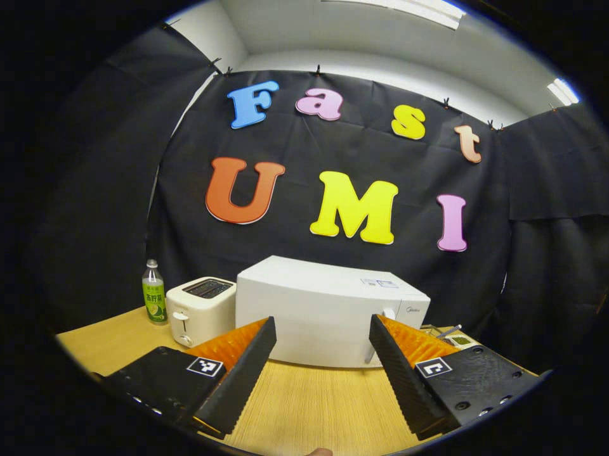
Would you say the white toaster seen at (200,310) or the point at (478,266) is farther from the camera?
The point at (478,266)
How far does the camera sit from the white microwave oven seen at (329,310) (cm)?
36.7cm
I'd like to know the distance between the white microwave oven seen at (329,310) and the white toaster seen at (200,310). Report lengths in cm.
25.6cm
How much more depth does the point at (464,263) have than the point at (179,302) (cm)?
43.6cm
